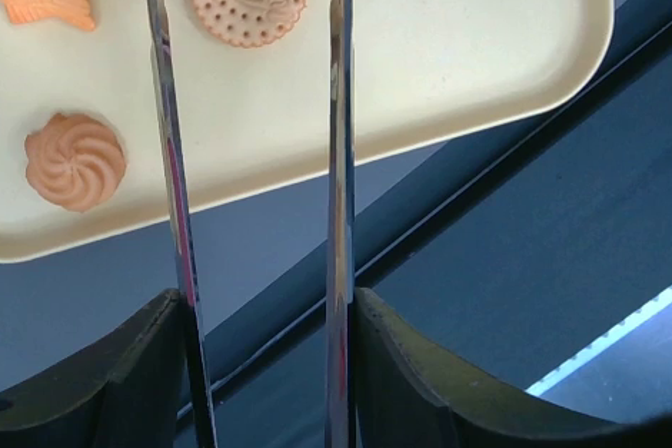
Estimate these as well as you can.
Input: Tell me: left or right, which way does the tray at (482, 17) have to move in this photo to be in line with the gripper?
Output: Left.
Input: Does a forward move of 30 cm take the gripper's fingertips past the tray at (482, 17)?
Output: Yes.
